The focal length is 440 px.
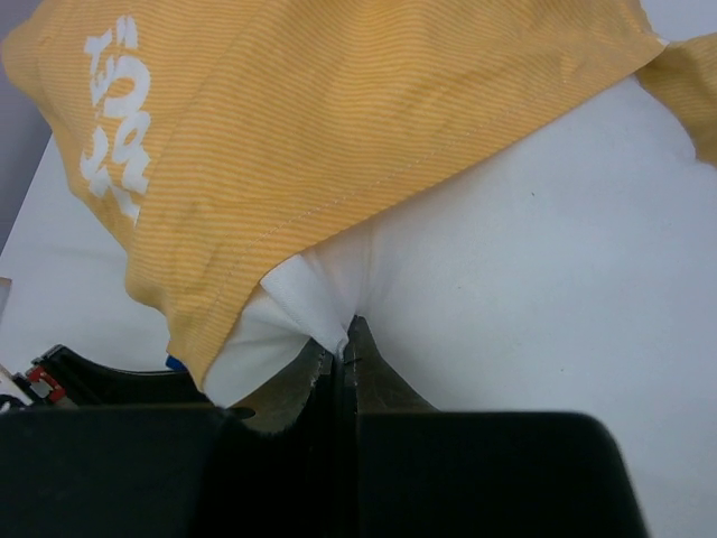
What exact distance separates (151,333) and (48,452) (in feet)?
1.363

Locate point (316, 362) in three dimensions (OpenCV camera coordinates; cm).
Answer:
(-0.9, 2.2, 10.3)

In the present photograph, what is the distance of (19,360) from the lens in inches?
18.27

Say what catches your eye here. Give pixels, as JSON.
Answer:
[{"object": "pillow", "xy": [537, 258]}]

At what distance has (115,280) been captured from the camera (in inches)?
17.76

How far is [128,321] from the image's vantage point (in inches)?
16.75

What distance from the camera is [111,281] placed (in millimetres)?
453

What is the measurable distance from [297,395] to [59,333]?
0.477m

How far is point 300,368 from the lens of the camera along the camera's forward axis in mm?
100

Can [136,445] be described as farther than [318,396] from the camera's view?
No

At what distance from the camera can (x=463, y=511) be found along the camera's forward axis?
29 millimetres

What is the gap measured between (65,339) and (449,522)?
52.2 centimetres

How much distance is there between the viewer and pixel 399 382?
0.091 meters

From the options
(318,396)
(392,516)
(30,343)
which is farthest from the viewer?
(30,343)

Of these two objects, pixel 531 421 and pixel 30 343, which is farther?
pixel 30 343

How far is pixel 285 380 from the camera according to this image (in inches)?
3.65

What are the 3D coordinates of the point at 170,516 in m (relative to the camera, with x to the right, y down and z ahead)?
(-0.012, 0.016, 0.029)
